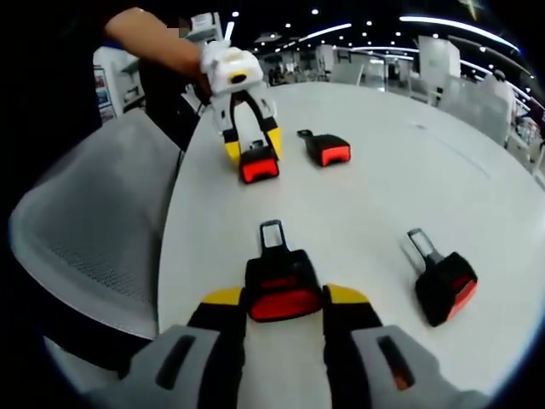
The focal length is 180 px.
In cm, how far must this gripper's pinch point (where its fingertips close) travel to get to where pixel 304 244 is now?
5.1

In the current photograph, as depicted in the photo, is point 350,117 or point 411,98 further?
point 411,98

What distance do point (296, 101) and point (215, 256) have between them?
685mm

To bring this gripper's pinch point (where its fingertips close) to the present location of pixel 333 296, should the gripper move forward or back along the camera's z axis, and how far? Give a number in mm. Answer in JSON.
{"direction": "back", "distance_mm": 34}

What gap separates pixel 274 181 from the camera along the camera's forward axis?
238mm

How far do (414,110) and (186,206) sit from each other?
83.8 cm

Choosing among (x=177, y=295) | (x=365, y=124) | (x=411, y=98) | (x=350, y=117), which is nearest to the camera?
(x=177, y=295)

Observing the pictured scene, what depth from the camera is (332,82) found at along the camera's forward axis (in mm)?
1381

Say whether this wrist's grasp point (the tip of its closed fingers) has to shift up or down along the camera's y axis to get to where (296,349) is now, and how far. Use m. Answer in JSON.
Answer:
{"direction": "down", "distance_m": 0.036}

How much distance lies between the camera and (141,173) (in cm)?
24.8

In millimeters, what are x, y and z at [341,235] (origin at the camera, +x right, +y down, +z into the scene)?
(59, 25, 161)

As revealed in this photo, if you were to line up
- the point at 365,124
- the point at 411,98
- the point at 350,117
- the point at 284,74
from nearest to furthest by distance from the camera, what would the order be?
the point at 365,124
the point at 350,117
the point at 411,98
the point at 284,74

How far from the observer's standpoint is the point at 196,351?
44 mm

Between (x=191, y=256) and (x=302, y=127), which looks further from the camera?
(x=302, y=127)

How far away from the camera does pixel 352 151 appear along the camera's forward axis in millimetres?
273

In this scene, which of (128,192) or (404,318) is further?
(128,192)

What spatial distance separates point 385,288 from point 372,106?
637mm

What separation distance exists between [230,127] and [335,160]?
160mm

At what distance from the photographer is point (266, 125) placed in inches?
10.03

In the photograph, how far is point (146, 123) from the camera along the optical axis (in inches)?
12.29

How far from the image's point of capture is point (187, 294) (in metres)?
0.137

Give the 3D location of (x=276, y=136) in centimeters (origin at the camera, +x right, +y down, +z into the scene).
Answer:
(-0.3, -11.1, 26.2)

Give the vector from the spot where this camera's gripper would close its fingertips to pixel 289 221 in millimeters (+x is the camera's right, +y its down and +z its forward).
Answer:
(7, -50, 59)

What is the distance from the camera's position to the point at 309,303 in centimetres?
10.2

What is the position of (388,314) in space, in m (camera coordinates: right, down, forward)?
(0.083, 0.080, 0.100)

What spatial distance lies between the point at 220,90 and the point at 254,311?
0.256 metres

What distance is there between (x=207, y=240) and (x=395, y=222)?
0.658ft
